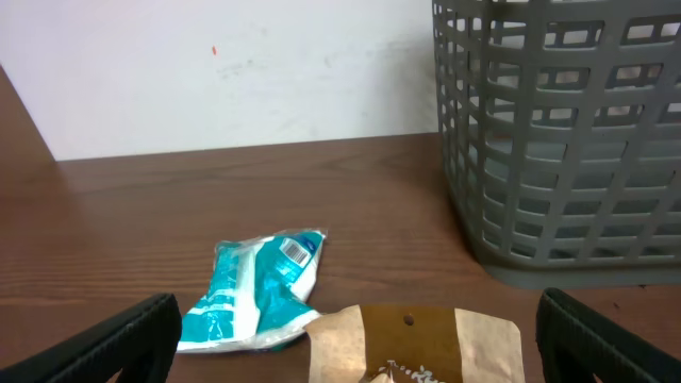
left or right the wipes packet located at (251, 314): left
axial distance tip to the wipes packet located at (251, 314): 0.121 metres
